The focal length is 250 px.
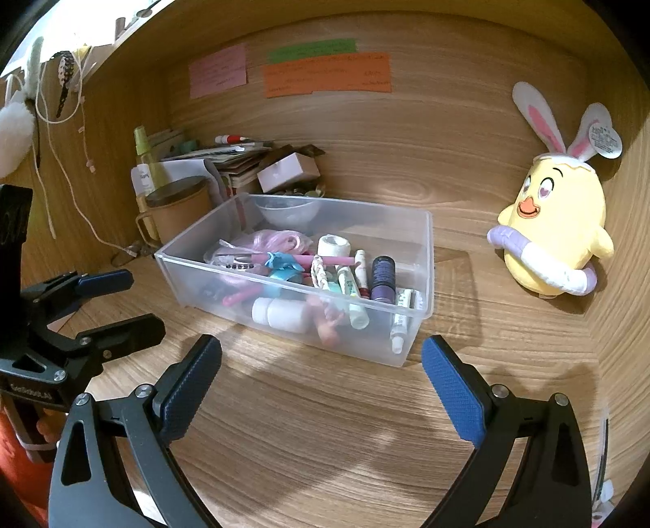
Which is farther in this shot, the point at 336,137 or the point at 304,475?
the point at 336,137

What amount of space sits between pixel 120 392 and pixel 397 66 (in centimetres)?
52.0

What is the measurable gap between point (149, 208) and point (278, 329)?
0.24 m

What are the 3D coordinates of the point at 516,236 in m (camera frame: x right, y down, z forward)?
(0.212, -0.036, 0.208)

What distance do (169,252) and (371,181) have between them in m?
0.31

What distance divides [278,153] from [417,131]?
8.12 inches

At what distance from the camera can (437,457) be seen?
0.414 ft

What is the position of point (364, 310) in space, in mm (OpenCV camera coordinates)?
(30, 27, 164)

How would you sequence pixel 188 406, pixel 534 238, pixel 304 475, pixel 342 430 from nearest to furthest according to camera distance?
pixel 188 406 < pixel 304 475 < pixel 342 430 < pixel 534 238

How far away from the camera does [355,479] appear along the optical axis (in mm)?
123

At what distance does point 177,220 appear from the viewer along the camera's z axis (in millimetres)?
280

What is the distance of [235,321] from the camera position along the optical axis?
0.817ft

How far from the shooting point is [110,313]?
26.2 cm

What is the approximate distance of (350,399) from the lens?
0.18 meters

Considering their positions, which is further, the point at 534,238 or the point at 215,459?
the point at 534,238

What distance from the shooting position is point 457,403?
7.3 centimetres

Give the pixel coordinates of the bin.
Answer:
(422, 244)

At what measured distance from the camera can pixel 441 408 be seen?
15.8 cm
